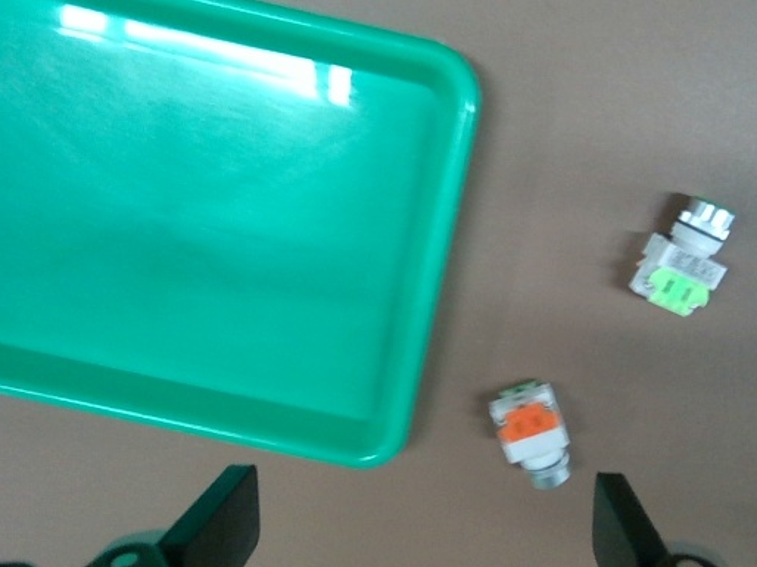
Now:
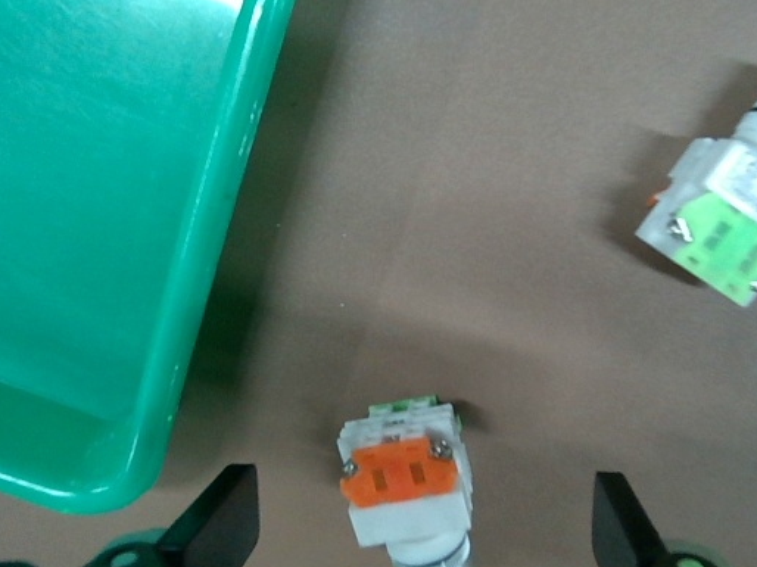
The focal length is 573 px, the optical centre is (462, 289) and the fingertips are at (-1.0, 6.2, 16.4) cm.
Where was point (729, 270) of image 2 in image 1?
[676, 301]
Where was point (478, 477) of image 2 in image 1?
[566, 419]
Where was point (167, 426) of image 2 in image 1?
[411, 414]
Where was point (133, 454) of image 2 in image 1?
[391, 434]
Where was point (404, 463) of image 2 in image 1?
[529, 417]
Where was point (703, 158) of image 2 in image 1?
[657, 247]
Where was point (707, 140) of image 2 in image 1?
[659, 236]
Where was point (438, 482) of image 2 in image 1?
[547, 424]
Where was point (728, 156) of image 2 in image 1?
[667, 250]
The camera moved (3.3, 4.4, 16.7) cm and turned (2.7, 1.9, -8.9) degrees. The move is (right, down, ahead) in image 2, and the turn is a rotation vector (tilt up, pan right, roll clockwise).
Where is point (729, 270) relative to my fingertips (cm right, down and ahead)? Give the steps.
In image 1: (676, 301)
Lens distortion: small
Without the rotation = (676, 301) rotated by (-2.7, -1.9, 8.9) degrees = (649, 359)
Shift in y = 359 - 270 = 89 px
Pixels from centre = 359 - 289 = 70 px
Depth = (focal length × move down - pixels from centre × move ahead) / shift = (573 × 4.4 - 70 × 16.7) / 89 = (2521.2 - 1169) / 89 = 1352.2 / 89 = 15.2 cm
Right of the camera = (x - centre x) × depth / focal length = (729 - 462) × 15.2 / 573 = 7.1 cm
Down from the camera = (y - centre y) × depth / focal length = (270 - 289) × 15.2 / 573 = -0.5 cm
From the fingertips = (right, down, depth) - fingertips = (7.1, -0.5, 15.2) - (-1.0, 6.2, 16.4) = (8.1, -6.7, -1.2) cm
Between the fingers? no
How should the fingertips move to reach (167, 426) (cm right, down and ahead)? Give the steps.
In image 1: (411, 414)
Lens distortion: small
Without the rotation = (411, 414) rotated by (-2.7, -1.9, 8.9) degrees = (370, 432)
Shift in x = 370 - 167 = 203 px
Pixels from centre = 370 - 462 = -92 px
Depth = (focal length × move right - pixels from centre × move ahead) / shift = (573 × 3.3 - (-92) × 16.7) / 203 = (1890.9 - (-1536.4)) / 203 = 3427.3 / 203 = 16.9 cm
Right of the camera = (x - centre x) × depth / focal length = (167 - 462) × 16.9 / 573 = -8.7 cm
Down from the camera = (y - centre y) × depth / focal length = (426 - 289) × 16.9 / 573 = 4.0 cm
From the fingertips = (right, down, depth) - fingertips = (-8.7, 4.0, 16.9) - (-1.0, 6.2, 16.4) = (-7.7, -2.2, 0.5) cm
Between the fingers? no
